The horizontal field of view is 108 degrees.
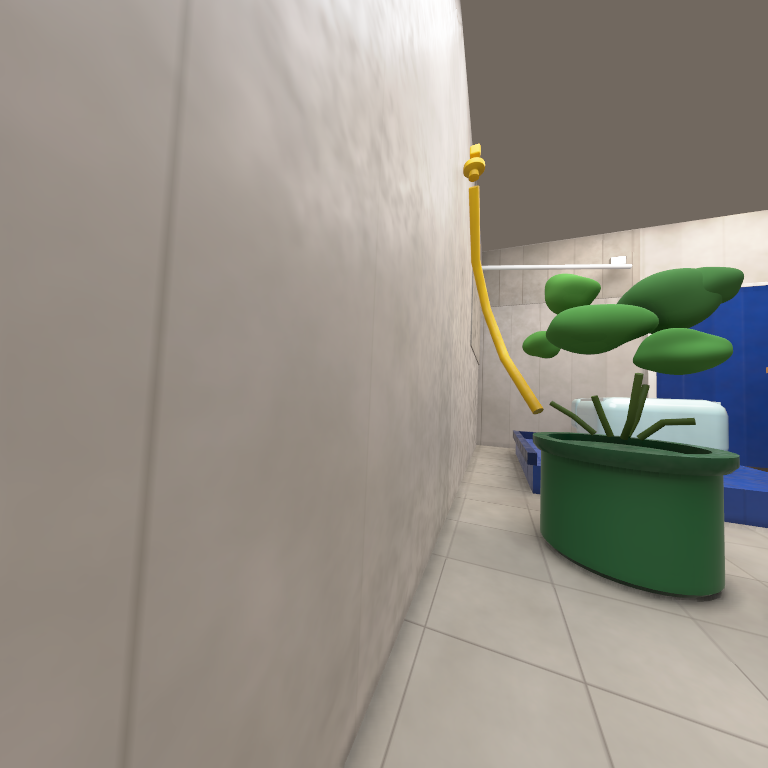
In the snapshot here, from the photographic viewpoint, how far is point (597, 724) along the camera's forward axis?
44.8 cm

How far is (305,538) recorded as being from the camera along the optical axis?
0.965 ft

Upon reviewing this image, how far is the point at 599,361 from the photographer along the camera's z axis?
2.895m

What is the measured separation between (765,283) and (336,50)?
4035 mm

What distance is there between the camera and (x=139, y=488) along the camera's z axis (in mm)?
155

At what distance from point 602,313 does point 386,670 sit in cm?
113.2

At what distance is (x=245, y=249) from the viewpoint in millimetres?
217

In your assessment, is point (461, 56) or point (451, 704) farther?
point (461, 56)

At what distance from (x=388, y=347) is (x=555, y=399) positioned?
313.1 cm

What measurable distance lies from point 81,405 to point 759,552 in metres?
1.876

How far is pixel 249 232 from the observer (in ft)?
0.721

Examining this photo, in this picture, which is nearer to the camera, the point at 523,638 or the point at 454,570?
the point at 523,638

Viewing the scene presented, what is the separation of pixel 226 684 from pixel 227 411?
0.676 feet

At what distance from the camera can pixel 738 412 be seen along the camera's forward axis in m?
2.456

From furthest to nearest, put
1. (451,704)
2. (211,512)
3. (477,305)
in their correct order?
(477,305) > (451,704) > (211,512)

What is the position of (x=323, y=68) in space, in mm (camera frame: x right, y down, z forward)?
(-67, -348, 306)

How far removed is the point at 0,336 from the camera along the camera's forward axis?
110 millimetres

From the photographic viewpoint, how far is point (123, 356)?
14.7 cm

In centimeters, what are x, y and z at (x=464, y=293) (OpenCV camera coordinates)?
(49.5, -55.7, 170.6)

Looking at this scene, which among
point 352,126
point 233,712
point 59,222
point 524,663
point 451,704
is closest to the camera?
point 59,222

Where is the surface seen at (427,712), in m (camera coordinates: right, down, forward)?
(0.071, 0.539, 0.455)

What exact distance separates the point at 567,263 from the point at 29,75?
3.836 meters
